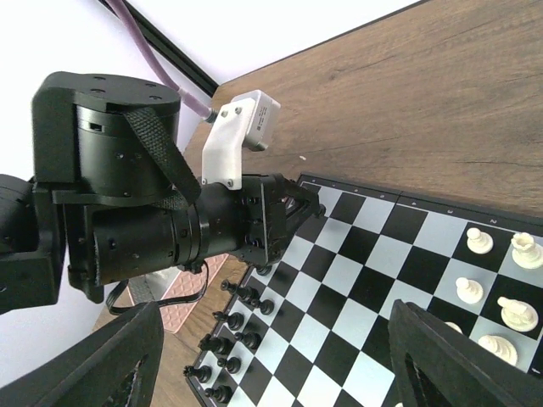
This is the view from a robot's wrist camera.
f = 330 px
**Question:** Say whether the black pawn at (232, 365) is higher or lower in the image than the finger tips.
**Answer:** lower

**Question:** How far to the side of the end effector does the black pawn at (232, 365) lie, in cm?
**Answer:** 4.1 left

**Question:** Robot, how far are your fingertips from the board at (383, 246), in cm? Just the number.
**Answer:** 21.8

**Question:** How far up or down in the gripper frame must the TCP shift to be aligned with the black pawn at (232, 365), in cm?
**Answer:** 21.4 down

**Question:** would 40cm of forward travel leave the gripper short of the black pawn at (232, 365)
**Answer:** no

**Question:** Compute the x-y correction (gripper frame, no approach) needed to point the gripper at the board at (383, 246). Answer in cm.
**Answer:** 9.6 right, then 8.5 down

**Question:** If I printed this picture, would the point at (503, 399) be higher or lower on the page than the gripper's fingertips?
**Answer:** lower

